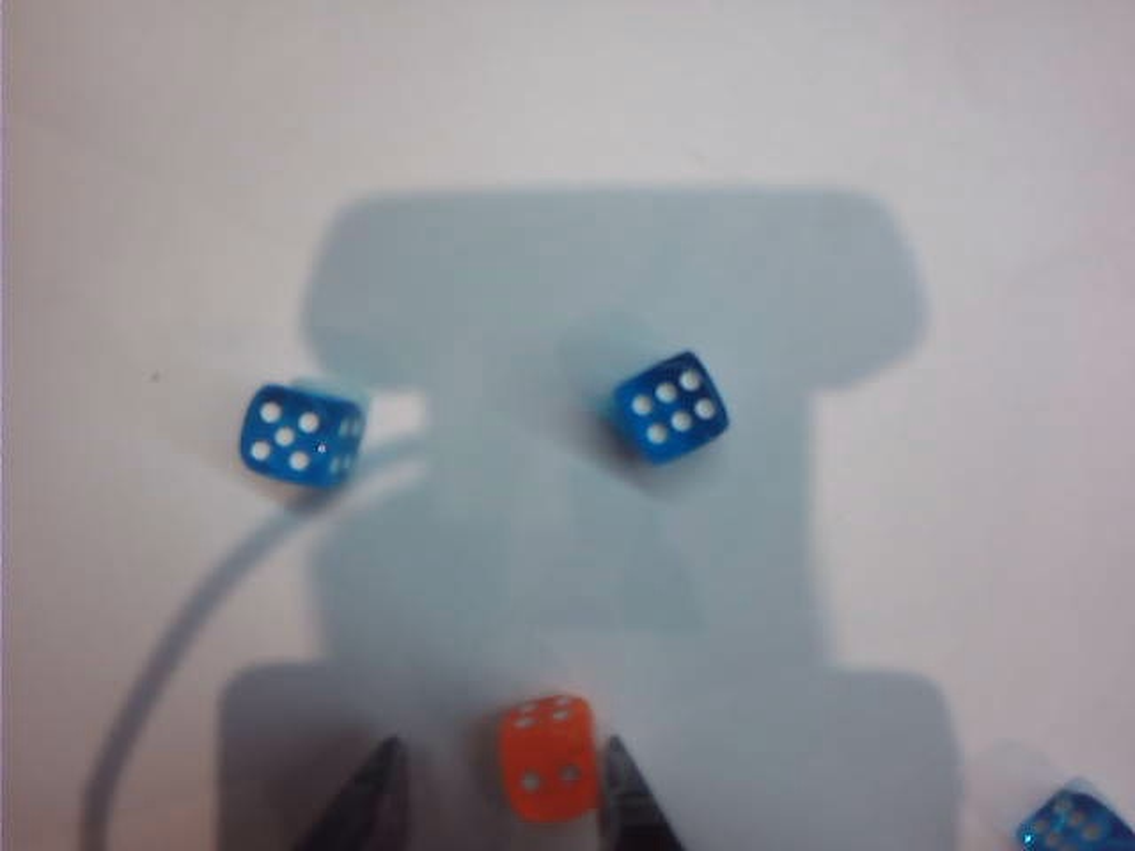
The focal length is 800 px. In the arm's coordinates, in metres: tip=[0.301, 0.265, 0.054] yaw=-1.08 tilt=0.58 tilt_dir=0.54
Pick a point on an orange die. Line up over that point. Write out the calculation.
Orange die: pixel (550, 766)
Spot straight below the gripper: (512, 710)
Offset right in the image ~ 0.006 m
Offset up in the image ~ -0.006 m
Image right, in the arm's axes = (cos(yaw), sin(yaw)) = (cos(-1.08), sin(-1.08)) = (0.471, -0.882)
Image up, in the arm's axes = (-sin(yaw), cos(yaw)) = (0.882, 0.471)
Move = offset right * image right + offset up * image up = 0.006 * (0.471, -0.882) + (-0.006) * (0.882, 0.471) = (-0.002, -0.008) m
Goal = tip + move = (0.301, 0.265) + (-0.002, -0.008) = (0.299, 0.257) m
Distance to move = sqrt((-0.002)**2 + (-0.008)**2) = 0.008 m
Lined up already (within 0.02 m)? 0.008 < 0.02, so yes
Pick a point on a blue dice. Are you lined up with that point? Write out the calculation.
Blue dice: pixel (667, 408)
Spot straight below the gripper: (512, 710)
Offset right in the image ~ 0.020 m
Offset up in the image ~ 0.039 m
Image right, in the arm's axes = (cos(yaw), sin(yaw)) = (cos(-1.08), sin(-1.08)) = (0.471, -0.882)
Image up, in the arm's axes = (-sin(yaw), cos(yaw)) = (0.882, 0.471)
Move = offset right * image right + offset up * image up = 0.020 * (0.471, -0.882) + 0.039 * (0.882, 0.471) = (0.044, 0.001) m
Goal = tip + move = (0.301, 0.265) + (0.044, 0.001) = (0.345, 0.266) m
Distance to move = sqrt(0.044**2 + 0.001**2) = 0.044 m
Lined up (within 0.02 m)? 0.044 >= 0.02, so no
